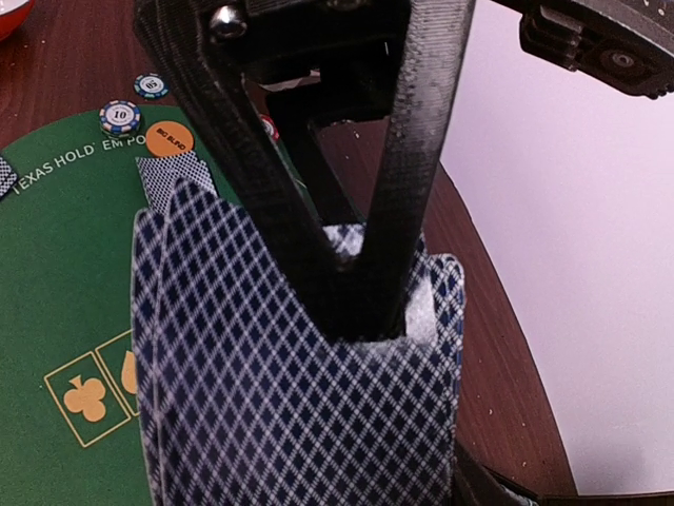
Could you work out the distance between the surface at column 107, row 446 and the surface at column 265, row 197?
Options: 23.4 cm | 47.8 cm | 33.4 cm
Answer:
23.4 cm
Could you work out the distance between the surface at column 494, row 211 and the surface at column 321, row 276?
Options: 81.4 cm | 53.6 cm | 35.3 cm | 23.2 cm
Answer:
53.6 cm
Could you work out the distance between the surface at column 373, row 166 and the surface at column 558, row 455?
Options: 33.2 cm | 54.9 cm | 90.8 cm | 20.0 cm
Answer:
54.9 cm
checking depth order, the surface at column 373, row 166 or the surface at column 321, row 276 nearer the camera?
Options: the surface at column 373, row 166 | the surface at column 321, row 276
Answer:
the surface at column 321, row 276
